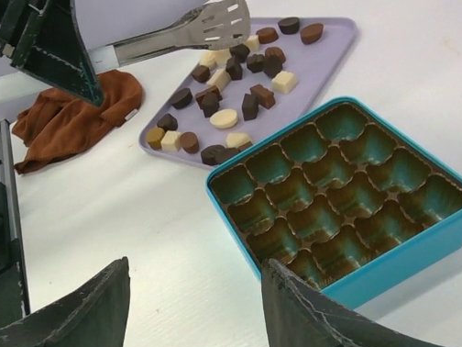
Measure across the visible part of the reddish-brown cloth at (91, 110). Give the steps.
Physical size ≈ 22.4 cm
Edges: (21, 138), (142, 90)
Size in the image = √((142 − 21)² + (138 − 90)²) = 130 px
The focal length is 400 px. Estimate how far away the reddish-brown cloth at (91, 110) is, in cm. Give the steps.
Depth = focal length × physical size / size in the image = 400 × 22.4 / 130 = 68.9 cm
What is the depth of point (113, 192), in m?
0.555
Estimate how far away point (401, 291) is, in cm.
34.1
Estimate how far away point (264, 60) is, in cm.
57.1
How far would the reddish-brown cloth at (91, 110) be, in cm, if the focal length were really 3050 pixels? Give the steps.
Depth = focal length × physical size / size in the image = 3050 × 22.4 / 130 = 525.5 cm
